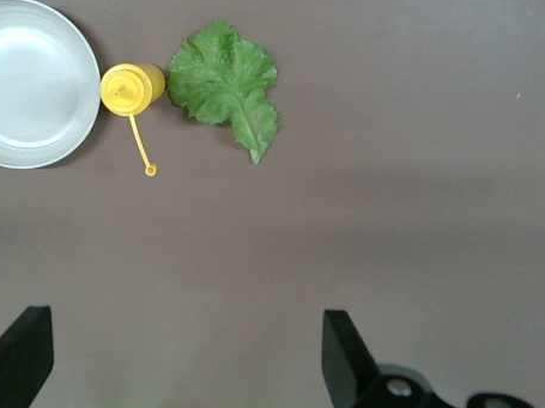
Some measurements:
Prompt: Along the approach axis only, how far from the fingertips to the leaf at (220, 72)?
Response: Around 39.8 cm

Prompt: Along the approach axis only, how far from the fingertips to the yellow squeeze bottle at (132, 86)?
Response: Around 25.7 cm

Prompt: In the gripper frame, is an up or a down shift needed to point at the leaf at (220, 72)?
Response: Up

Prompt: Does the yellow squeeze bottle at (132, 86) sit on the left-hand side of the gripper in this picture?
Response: Yes

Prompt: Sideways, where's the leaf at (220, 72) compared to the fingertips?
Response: Right: 1.3 cm

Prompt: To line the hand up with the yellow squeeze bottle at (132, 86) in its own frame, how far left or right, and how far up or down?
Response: Left: 6.6 cm and up: 8.8 cm

